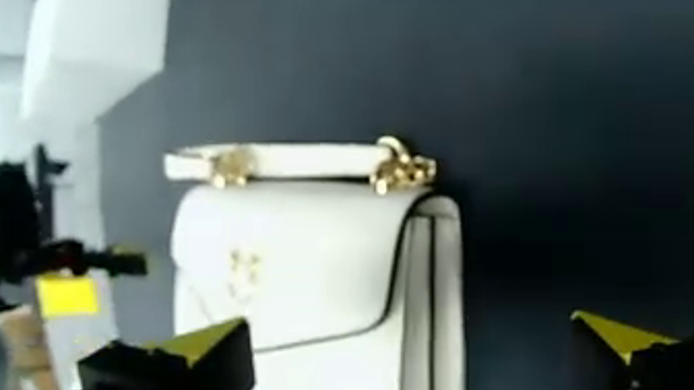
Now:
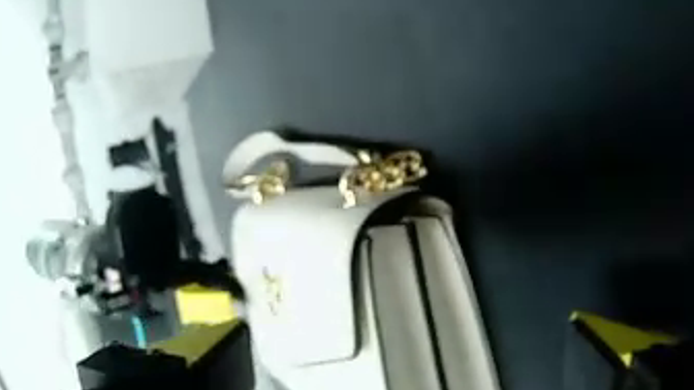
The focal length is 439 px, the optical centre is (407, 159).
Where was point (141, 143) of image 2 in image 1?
[21, 166]
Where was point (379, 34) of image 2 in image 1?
[391, 65]
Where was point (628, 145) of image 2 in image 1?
[607, 151]
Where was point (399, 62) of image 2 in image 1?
[409, 90]
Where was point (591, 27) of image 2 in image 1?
[587, 73]
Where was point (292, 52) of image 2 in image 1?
[276, 76]
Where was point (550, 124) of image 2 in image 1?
[547, 139]
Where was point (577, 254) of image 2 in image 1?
[561, 238]
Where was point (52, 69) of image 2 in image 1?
out of view
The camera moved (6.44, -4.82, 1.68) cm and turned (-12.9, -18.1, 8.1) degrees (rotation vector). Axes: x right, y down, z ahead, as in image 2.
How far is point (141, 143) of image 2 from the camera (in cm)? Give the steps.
In image 1: (21, 166)
Lens distortion: too large to triangulate
Estimated depth ≈ 179.4 cm
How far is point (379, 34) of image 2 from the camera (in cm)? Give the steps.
In image 1: (391, 65)
Lens distortion: small
Corrected for the turn = (391, 65) rotated by (12.9, 18.1, -8.1) degrees = (515, -59)
Parallax in x = 515 - 379 = 136 px
Pixels from centre = 515 - 407 = 108 px
Depth = (focal length × move right - pixels from centre × move ahead) / parallax = (439 × 6.44 - 108 × 1.68) / 136 = (2827.16 - 181.44) / 136 = 2645.72 / 136 = 19.5 cm
